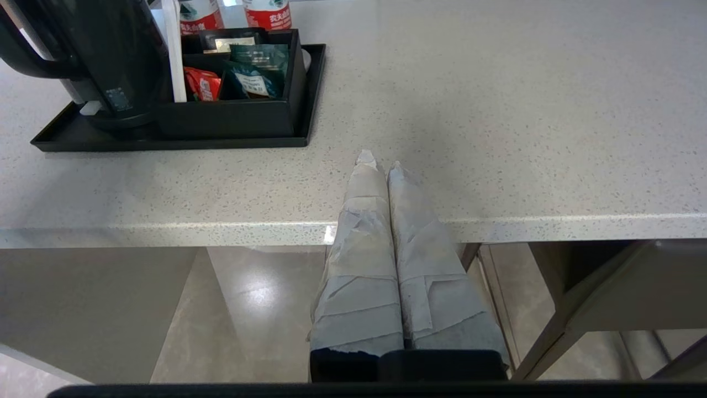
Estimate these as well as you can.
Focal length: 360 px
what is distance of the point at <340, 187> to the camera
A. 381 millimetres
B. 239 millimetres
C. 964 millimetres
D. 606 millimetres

A

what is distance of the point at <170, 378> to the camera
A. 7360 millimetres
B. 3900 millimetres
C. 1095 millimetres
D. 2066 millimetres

C

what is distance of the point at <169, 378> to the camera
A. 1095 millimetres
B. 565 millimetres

A

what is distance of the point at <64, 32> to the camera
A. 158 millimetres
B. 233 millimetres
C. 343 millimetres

C

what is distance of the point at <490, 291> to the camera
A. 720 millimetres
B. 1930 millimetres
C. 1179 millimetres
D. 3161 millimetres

C

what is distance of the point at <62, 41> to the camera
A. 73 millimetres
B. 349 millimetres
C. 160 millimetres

B

